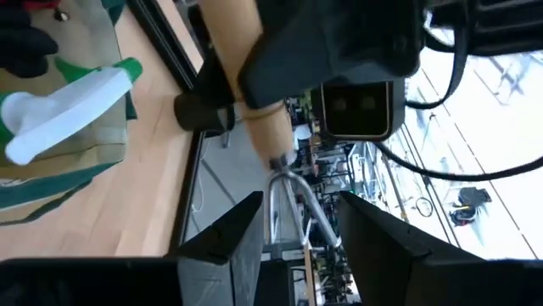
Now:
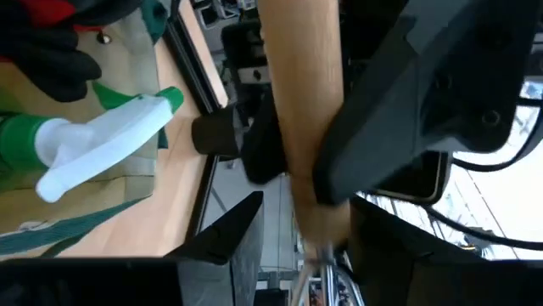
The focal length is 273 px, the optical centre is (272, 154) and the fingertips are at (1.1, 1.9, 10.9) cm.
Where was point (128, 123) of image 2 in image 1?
[87, 93]
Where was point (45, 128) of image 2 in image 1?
[9, 102]
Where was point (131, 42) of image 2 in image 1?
[90, 18]
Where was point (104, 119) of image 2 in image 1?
[65, 90]
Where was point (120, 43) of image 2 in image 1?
[79, 20]
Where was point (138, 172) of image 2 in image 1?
[109, 141]
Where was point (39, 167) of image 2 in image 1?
[8, 137]
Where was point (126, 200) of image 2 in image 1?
[99, 164]
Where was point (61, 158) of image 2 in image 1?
[26, 126]
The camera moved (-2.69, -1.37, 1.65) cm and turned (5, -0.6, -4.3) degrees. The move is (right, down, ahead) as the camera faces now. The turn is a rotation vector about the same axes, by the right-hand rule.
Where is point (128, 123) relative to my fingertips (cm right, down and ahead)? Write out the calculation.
Same point in image 1: (87, 93)
Lens distortion: small
Without the rotation = (87, 93) rotated by (-5, 0.6, 4.3) degrees = (98, 105)
Parallax in x = 98 − 128 = -30 px
Pixels from centre = 98 − 272 = -174 px
Depth = (focal length × move right − pixels from centre × move ahead) ÷ parallax = (273 × (-2.69) − (-174) × 1.65) ÷ (-30) = (-734.37 − (-287.1)) ÷ (-30) = -447.27 ÷ (-30) = 14.9 cm
Right of the camera = (x − centre x) × depth ÷ focal length = (128 − 272) × 14.9 ÷ 273 = -7.9 cm
Down from the camera = (y − centre y) × depth ÷ focal length = (123 − 154) × 14.9 ÷ 273 = -1.7 cm
From the fingertips = (right, down, depth) − fingertips = (-7.9, -1.7, 14.9) − (1.1, 1.9, 10.9) = (-9.0, -3.6, 4.0) cm
Is that point where the fingertips would close? no
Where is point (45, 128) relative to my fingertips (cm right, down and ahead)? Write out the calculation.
Same point in image 1: (9, 102)
Lens distortion: small
Without the rotation = (9, 102) rotated by (-5, 0.6, 4.3) degrees = (22, 108)
Parallax in x = 22 − 45 = -23 px
Pixels from centre = 22 − 272 = -250 px
Depth = (focal length × move right − pixels from centre × move ahead) ÷ parallax = (273 × (-2.69) − (-250) × 1.65) ÷ (-23) = (-734.37 − (-412.5)) ÷ (-23) = -321.87 ÷ (-23) = 14.0 cm
Right of the camera ≈ -11.8 cm
Down from the camera ≈ -1.3 cm
From the fingertips = (right, down, depth) − fingertips = (-11.8, -1.3, 14.0) − (1.1, 1.9, 10.9) = (-12.9, -3.2, 3.1) cm
Is that point where the fingertips would close? no
